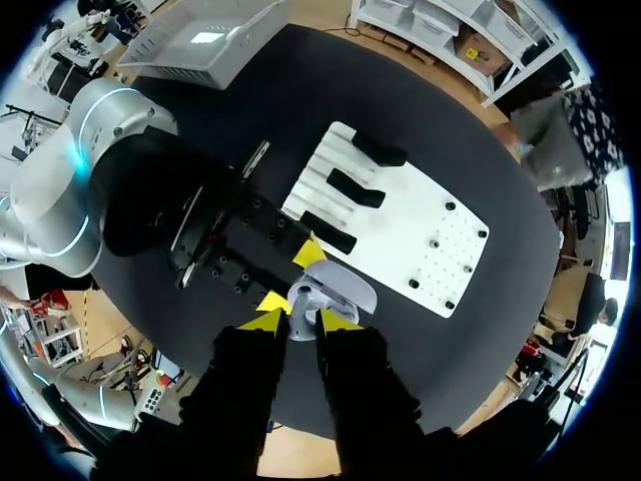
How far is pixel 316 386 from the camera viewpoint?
27.2 cm

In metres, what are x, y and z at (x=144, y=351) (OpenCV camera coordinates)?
(-1.111, 0.799, 0.949)

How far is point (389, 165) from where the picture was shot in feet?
0.757

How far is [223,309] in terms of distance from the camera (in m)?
0.274

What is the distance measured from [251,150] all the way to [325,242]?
6.20 inches

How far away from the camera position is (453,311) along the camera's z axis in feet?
0.834

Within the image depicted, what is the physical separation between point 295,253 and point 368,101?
0.853 ft

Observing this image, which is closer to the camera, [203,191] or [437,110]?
[203,191]

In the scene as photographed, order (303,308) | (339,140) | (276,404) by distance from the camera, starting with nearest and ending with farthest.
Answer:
1. (303,308)
2. (339,140)
3. (276,404)

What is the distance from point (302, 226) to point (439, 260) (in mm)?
222

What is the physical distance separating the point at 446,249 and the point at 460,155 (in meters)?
0.151

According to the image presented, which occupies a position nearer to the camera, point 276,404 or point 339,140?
point 339,140

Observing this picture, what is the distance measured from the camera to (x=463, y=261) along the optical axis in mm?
252

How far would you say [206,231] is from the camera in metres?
0.134

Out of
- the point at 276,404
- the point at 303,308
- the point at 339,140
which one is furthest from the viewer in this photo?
the point at 276,404

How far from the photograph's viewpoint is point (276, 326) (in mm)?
85

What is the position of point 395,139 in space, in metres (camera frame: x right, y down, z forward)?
(0.122, -0.132, 0.259)

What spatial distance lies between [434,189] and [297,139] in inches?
7.82

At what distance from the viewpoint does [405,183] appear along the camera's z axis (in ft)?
0.830

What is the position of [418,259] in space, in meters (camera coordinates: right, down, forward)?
(0.147, 0.034, 0.255)

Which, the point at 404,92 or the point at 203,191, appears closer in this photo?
the point at 203,191

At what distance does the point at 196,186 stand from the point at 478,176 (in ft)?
1.243

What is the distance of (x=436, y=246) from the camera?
24.4 cm
